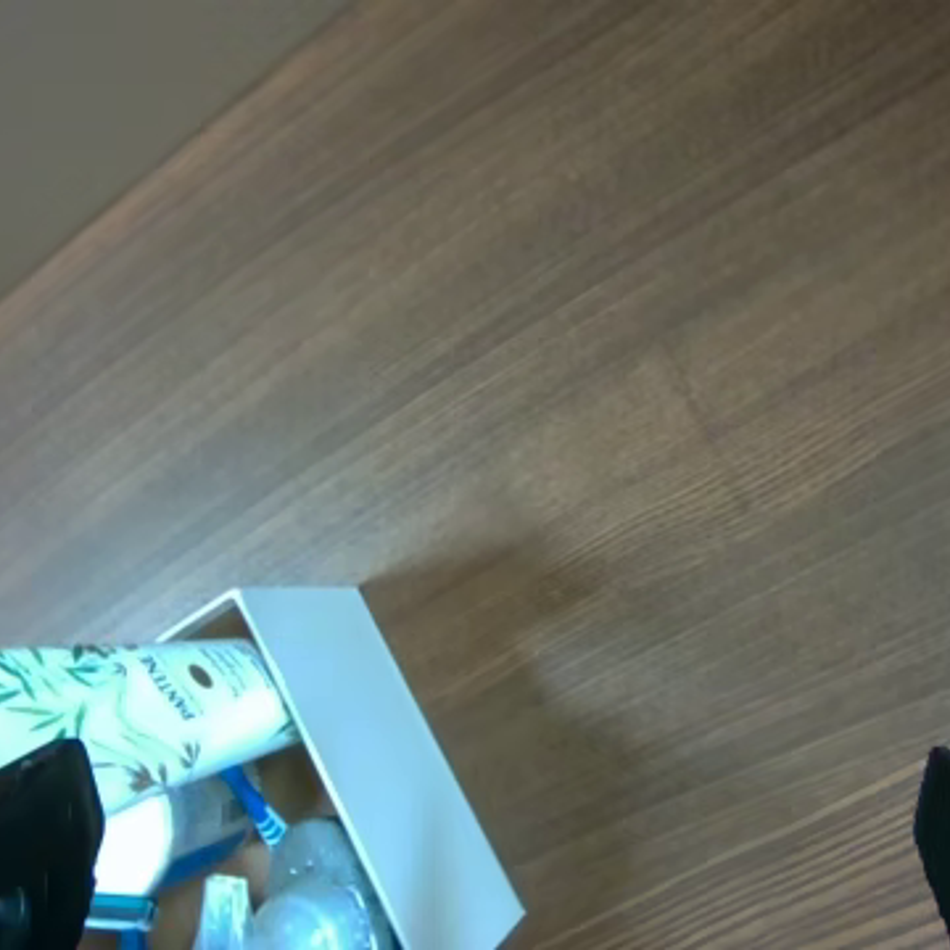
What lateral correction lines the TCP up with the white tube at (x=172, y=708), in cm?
13.1 centimetres to the left, approximately.

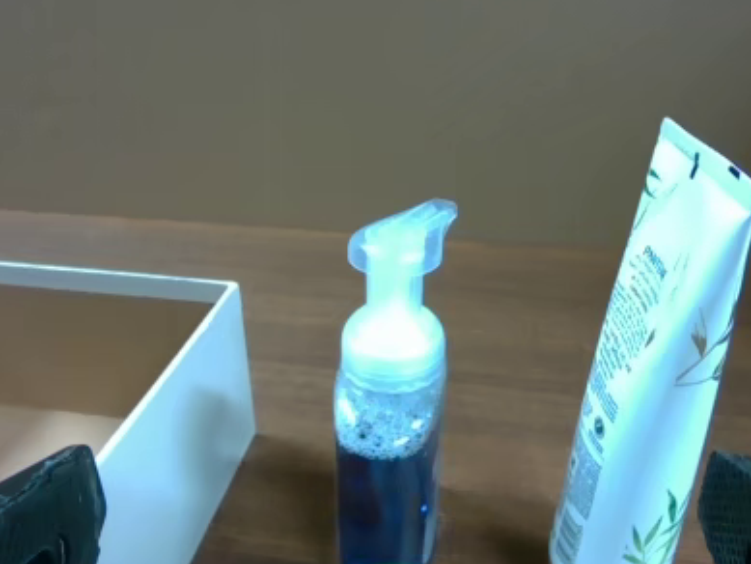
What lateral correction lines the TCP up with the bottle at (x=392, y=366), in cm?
1.1 centimetres to the left, approximately.

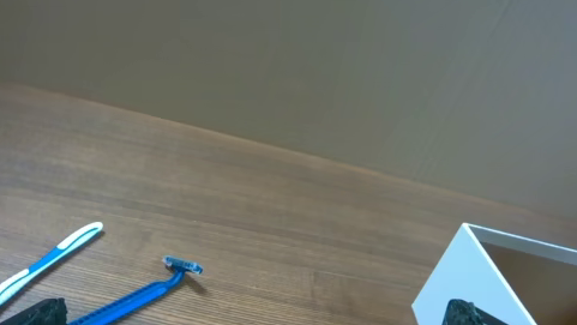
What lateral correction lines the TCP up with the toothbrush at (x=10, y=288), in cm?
17.8 centimetres to the left, approximately.

